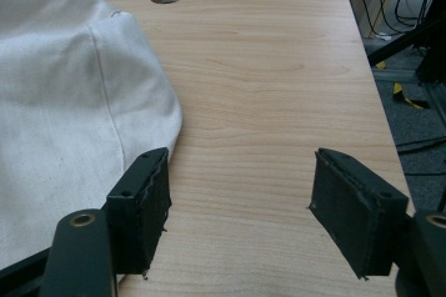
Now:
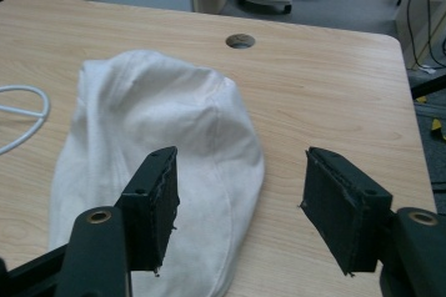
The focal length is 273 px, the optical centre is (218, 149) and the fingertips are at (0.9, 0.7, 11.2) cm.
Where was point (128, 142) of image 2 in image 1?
out of view
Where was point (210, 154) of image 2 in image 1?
[103, 104]
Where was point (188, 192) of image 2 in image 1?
[62, 150]
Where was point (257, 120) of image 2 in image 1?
[181, 71]
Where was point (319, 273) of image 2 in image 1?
[253, 237]
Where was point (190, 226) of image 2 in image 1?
[61, 192]
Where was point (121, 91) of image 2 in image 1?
out of view
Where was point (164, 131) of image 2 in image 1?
[20, 72]
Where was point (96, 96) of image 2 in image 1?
out of view
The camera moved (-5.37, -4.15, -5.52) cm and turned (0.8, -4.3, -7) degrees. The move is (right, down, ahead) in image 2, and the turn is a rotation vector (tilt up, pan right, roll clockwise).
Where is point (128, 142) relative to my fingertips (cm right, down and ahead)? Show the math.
In image 1: out of view, so can't triangulate
Depth ~ 21.5 cm
Right of the camera = (x - centre x) * depth / focal length = (128 - 218) * 21.5 / 273 = -7.1 cm
Down from the camera = (y - centre y) * depth / focal length = (142 - 149) * 21.5 / 273 = -0.6 cm
Offset = (right, down, depth) - fingertips = (-7.1, -0.6, 21.5) - (0.9, 0.7, 11.2) = (-8.0, -1.3, 10.3) cm
Between the fingers? no
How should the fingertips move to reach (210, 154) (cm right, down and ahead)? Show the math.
In image 1: (103, 104)
Lens distortion: small
With the camera's turn undone = (103, 104) rotated by (-0.8, 4.3, 7) degrees = (132, 97)
Shift in x = 132 - 210 = -78 px
Pixels from centre = 132 - 218 = -86 px
Depth = (focal length * move right - pixels from centre * move ahead) / shift = (273 * (-5.37) - (-86) * (-5.52)) / (-78) = (-1466.01 - 474.72) / (-78) = -1940.73 / (-78) = 24.9 cm
Right of the camera = (x - centre x) * depth / focal length = (210 - 218) * 24.9 / 273 = -0.7 cm
Down from the camera = (y - centre y) * depth / focal length = (154 - 149) * 24.9 / 273 = 0.5 cm
Offset = (right, down, depth) - fingertips = (-0.7, 0.5, 24.9) - (0.9, 0.7, 11.2) = (-1.6, -0.2, 13.7) cm
Between the fingers? no
